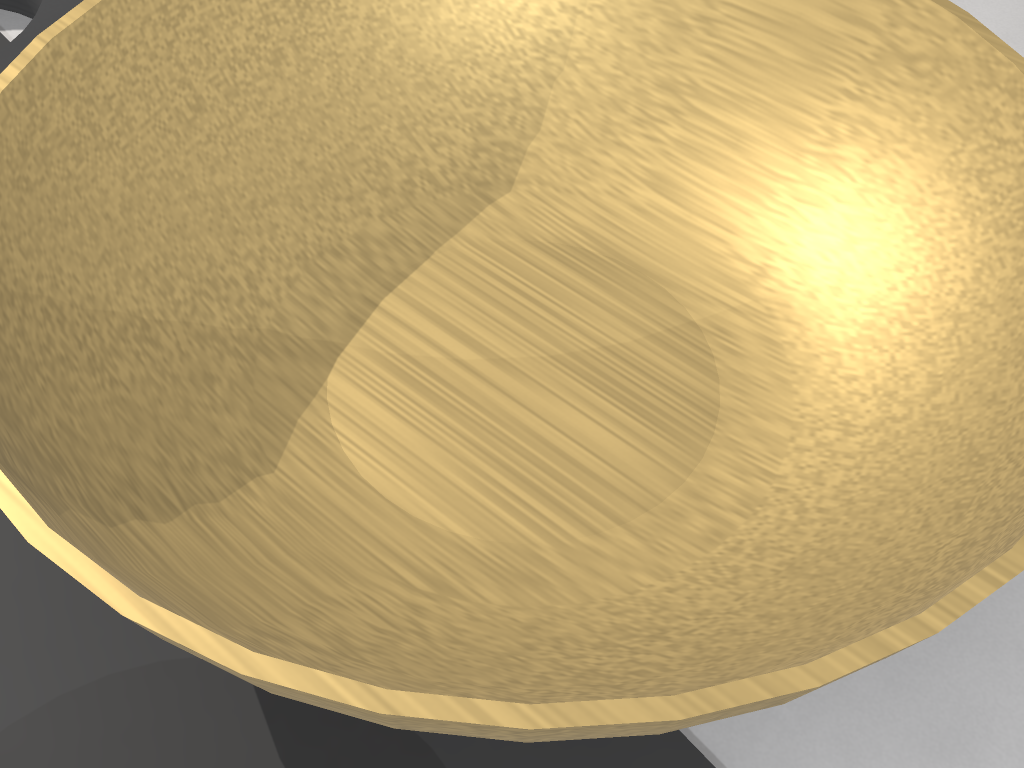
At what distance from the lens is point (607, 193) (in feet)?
0.872

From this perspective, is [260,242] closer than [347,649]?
No

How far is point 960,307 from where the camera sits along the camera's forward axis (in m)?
0.215

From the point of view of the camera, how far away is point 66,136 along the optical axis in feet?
0.712

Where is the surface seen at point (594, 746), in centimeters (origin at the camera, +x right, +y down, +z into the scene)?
(1.4, 6.0, 18.9)

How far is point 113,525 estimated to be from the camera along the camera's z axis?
175mm

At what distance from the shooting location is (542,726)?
0.130 meters

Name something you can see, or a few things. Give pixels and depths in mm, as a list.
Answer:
- bowl (518,343): 240 mm

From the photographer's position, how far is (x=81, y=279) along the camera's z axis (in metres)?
0.212

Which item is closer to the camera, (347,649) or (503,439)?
(347,649)

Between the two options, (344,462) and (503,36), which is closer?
(344,462)

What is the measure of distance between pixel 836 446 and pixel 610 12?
11.6 centimetres

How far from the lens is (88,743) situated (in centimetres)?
18.8

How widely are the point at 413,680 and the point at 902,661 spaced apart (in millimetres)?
91

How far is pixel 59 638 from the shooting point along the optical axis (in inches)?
7.87

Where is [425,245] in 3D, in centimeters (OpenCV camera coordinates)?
(-2.0, -3.1, 25.8)

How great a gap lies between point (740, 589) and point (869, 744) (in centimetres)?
3.4

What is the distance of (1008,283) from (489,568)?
0.351 ft
